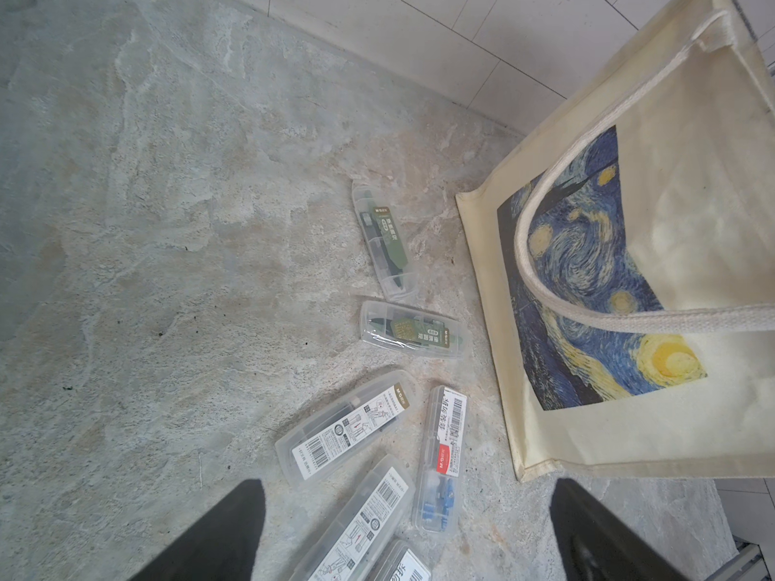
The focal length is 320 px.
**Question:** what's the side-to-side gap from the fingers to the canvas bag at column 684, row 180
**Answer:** Right 17.3cm

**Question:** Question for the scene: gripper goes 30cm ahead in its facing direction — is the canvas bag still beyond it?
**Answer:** No

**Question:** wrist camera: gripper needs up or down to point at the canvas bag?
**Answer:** Up

